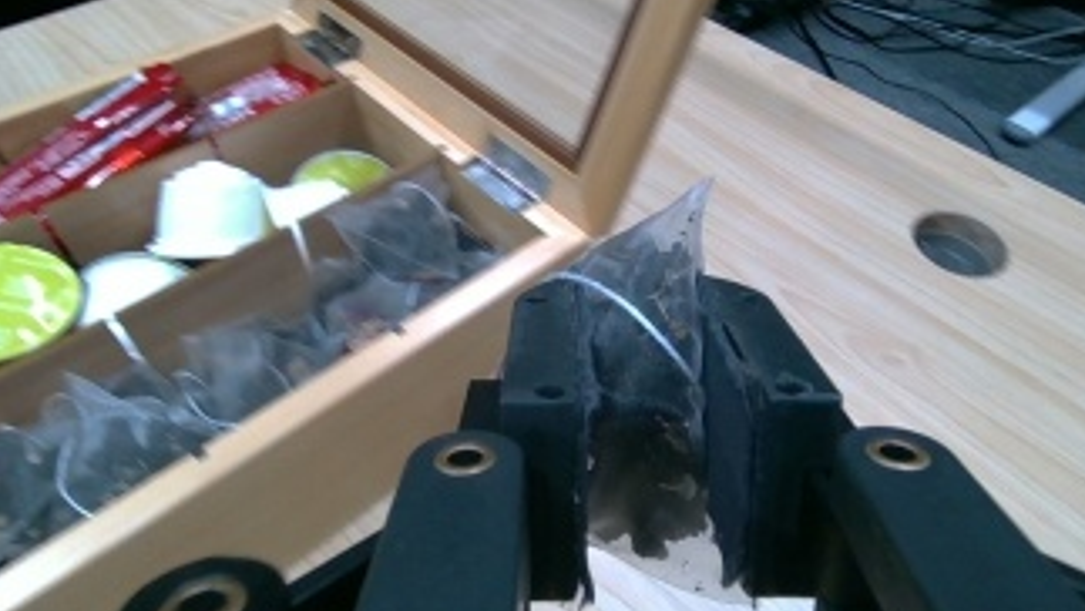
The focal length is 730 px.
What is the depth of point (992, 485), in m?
0.299
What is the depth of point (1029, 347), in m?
0.348
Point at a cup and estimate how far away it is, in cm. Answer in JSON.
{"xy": [209, 223], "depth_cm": 28.5}
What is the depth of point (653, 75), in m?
0.254
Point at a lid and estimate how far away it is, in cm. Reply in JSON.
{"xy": [532, 41], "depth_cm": 30.9}
